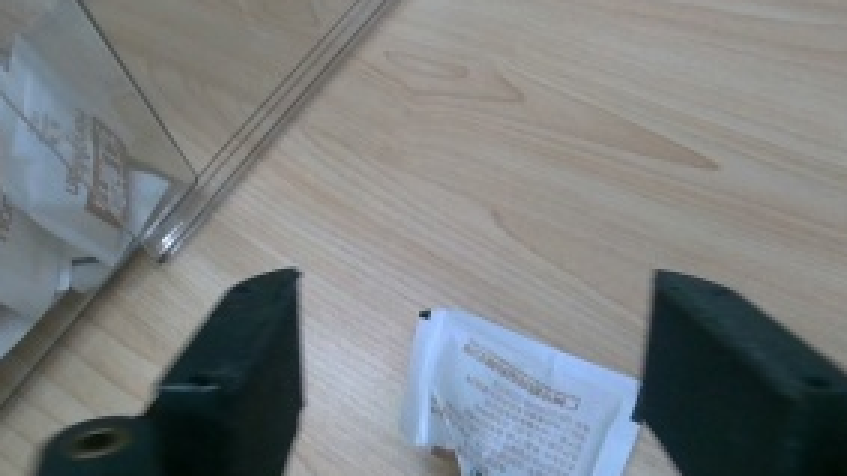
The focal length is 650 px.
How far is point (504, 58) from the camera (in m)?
0.252
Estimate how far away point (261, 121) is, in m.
0.248
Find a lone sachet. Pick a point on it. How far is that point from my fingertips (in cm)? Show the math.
Where the fingertips would meet: pixel (469, 312), depth ≈ 11.2 cm
Lone sachet: pixel (519, 423), depth ≈ 18.1 cm
Forward = object depth - fingertip depth = 18.1 - 11.2 = 6.9 cm
Right of the fingertips ≈ 1.9 cm
Down from the fingertips ≈ 3.5 cm
Straight-line distance = √(forward² + right² + down²) = √(6.9² + 1.9² + 3.5²) = 8.0 cm
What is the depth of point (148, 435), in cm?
6.8
